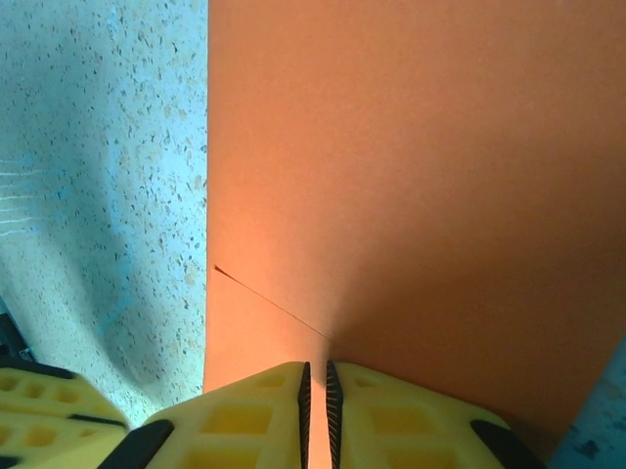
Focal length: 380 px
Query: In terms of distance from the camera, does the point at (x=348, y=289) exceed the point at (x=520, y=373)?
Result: Yes.
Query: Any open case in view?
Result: No.
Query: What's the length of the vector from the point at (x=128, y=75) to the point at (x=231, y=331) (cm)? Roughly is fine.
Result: About 10 cm apart.
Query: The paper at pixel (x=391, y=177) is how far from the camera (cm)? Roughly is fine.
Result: Depth: 7 cm.
